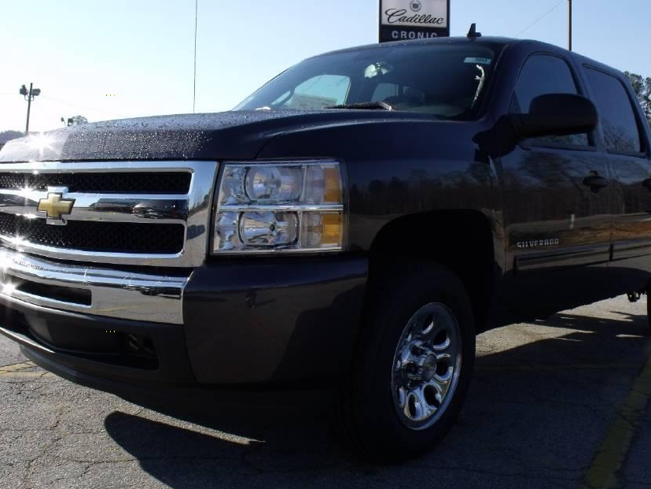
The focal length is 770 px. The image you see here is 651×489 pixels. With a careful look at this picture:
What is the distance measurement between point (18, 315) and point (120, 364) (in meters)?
0.73

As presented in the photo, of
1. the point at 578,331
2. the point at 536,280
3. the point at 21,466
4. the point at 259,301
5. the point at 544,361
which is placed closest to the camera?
the point at 259,301

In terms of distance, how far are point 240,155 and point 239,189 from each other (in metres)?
0.12

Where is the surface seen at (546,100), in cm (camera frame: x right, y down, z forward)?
(106, -69, 365)

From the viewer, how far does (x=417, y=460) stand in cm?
321

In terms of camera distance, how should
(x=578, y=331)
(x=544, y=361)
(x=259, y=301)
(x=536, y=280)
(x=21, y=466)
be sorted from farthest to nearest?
(x=578, y=331) → (x=544, y=361) → (x=536, y=280) → (x=21, y=466) → (x=259, y=301)

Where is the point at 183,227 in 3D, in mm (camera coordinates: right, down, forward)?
(-487, -57, 2654)

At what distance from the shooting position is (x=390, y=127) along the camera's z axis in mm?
3045

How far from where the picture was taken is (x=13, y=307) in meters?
3.12

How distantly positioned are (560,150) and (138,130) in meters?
2.23

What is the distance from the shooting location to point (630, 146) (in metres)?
5.01

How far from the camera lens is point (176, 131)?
9.27 feet

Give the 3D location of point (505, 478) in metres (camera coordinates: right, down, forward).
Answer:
(0.72, 0.93, 3.04)

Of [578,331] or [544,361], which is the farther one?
[578,331]

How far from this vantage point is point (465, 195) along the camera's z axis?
10.7 ft

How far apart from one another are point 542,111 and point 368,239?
134cm

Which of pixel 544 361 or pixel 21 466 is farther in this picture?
pixel 544 361

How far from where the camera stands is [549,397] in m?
4.25

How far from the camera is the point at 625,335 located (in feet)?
20.1

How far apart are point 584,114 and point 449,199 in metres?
0.95

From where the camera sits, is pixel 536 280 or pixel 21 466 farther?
pixel 536 280

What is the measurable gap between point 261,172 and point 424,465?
1.41m

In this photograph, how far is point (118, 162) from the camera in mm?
2860
